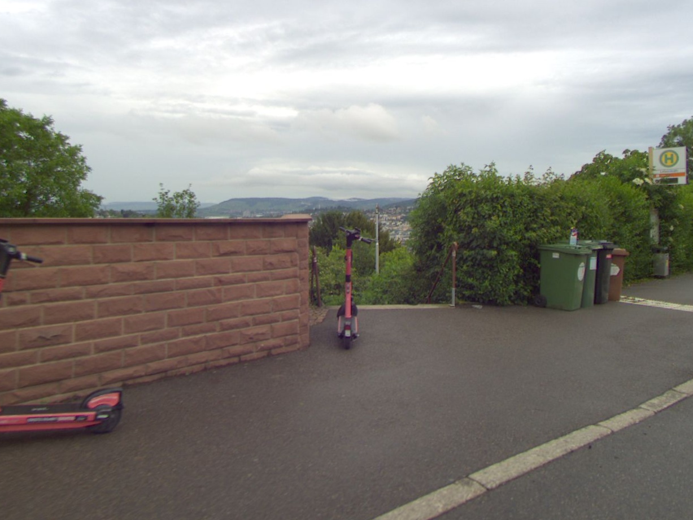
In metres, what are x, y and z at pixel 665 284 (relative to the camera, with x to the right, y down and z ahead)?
(7.05, 0.50, 13.16)

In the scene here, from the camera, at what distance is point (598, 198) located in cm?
1151

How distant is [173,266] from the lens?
15.8 feet

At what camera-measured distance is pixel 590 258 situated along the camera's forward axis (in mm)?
9372

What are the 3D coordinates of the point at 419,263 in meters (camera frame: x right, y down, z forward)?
(1.48, 0.06, 11.70)

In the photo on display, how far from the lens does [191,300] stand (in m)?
4.97

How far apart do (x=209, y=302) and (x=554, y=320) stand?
16.5 feet

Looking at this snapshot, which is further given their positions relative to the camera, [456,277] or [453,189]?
[453,189]

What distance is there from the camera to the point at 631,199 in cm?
1337

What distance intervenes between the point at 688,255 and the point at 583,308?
9.81 metres

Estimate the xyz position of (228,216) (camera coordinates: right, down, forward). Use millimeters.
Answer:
(-1121, -399, 5219)

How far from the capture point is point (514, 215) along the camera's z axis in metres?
8.99

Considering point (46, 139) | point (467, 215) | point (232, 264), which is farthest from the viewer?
point (46, 139)

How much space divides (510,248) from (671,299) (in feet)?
12.5

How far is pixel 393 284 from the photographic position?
1392cm

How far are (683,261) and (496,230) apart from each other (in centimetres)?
1071

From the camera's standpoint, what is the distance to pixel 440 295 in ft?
34.5

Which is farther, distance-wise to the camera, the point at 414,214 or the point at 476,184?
the point at 414,214

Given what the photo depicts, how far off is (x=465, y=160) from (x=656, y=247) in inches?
299

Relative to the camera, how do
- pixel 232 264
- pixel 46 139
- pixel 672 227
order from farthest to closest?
1. pixel 46 139
2. pixel 672 227
3. pixel 232 264

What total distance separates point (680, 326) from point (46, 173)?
84.3ft

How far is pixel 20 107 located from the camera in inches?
1034

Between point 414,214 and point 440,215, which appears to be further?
point 414,214
